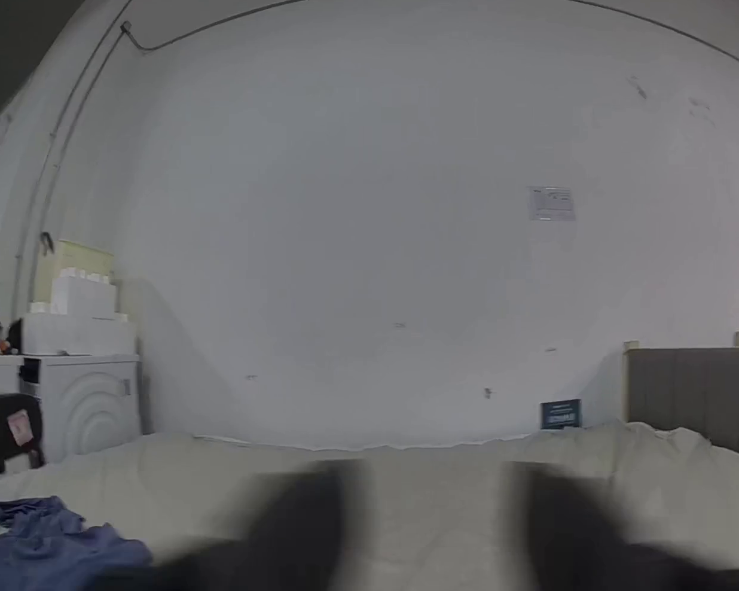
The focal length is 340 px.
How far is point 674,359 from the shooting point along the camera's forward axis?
75.2cm

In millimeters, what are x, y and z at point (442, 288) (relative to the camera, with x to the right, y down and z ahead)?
(287, -29, 1328)

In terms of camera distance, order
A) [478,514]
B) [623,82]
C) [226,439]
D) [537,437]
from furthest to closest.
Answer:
[623,82]
[226,439]
[537,437]
[478,514]

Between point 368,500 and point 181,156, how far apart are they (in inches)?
75.39

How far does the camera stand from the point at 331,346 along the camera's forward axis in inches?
53.65

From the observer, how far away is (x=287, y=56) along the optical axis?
5.496 ft

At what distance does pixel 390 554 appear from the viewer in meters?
0.47

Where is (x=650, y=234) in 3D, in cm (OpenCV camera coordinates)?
(130.5, -32.0, 120.7)

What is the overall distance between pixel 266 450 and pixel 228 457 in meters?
0.16

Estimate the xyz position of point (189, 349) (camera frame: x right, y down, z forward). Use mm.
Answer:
(-858, 233, 1475)

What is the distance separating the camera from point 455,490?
2.345 ft

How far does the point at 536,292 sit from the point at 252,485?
1.23 m

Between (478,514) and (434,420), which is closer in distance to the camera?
(478,514)

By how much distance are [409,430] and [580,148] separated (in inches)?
59.85

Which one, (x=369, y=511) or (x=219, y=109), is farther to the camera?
(x=219, y=109)

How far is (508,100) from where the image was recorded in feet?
4.65

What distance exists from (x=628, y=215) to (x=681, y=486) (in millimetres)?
1280

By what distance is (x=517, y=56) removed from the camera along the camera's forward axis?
57.16 inches

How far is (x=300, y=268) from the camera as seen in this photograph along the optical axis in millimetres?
1438

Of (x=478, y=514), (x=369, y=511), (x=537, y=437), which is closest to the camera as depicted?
(x=478, y=514)

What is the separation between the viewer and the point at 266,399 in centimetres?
137.1

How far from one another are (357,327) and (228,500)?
82.0 centimetres

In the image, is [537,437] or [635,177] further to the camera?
[635,177]
